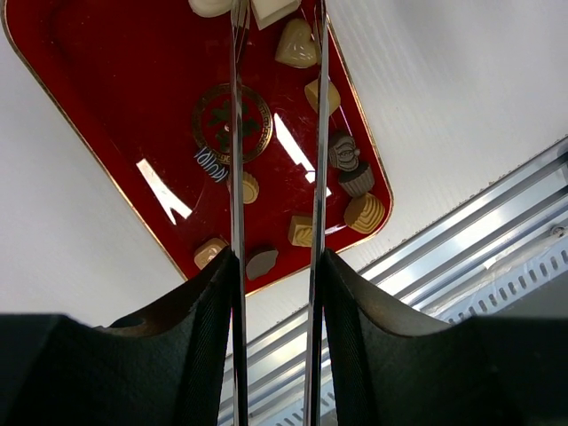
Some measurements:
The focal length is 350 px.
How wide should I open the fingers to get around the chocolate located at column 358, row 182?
2.3 centimetres
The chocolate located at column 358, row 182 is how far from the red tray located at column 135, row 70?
16.6 centimetres
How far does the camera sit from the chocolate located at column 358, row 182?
25.1 centimetres
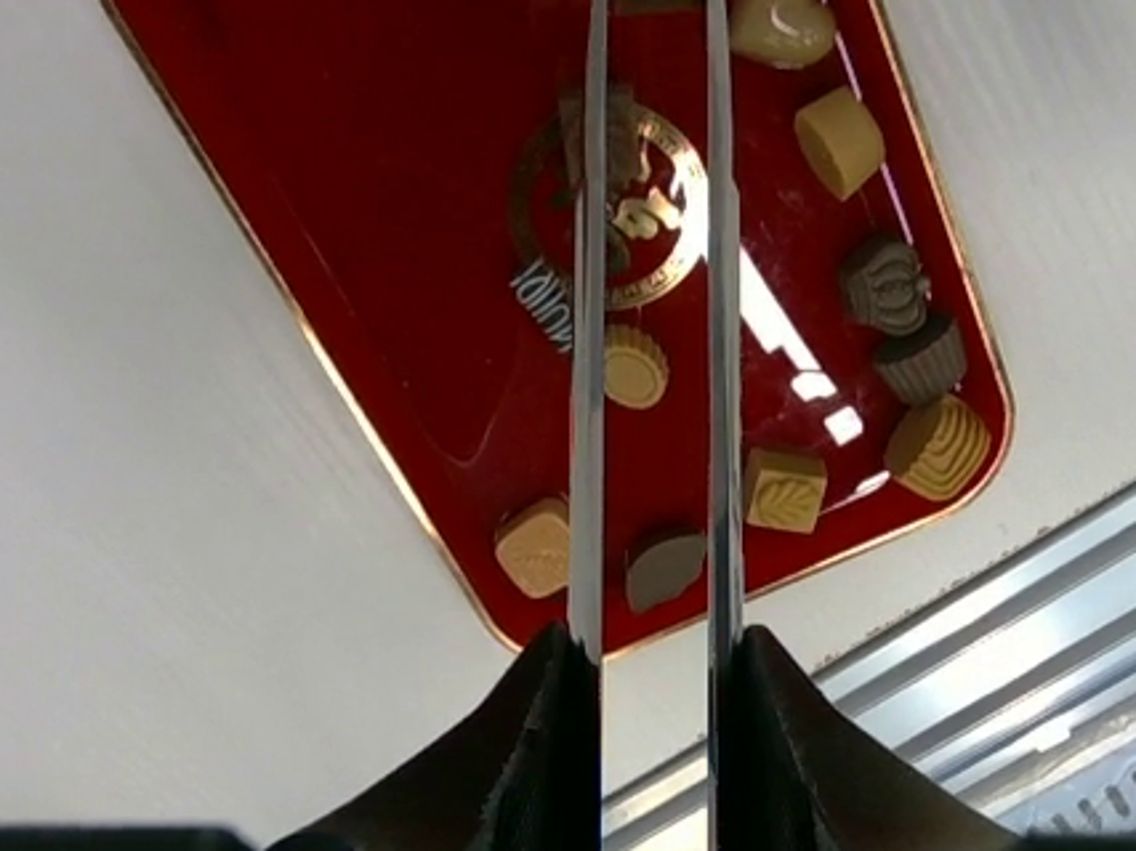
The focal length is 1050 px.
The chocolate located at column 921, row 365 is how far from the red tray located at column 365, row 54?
16.7 centimetres
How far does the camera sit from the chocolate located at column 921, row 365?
29.0 centimetres
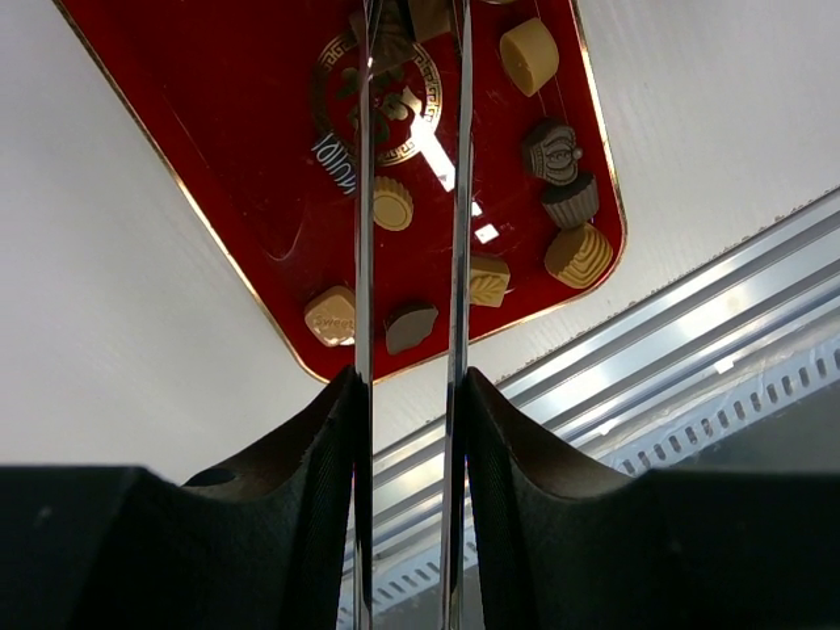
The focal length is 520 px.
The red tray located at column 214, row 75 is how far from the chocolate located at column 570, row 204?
15.7 centimetres
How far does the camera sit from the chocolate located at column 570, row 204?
22.7 centimetres
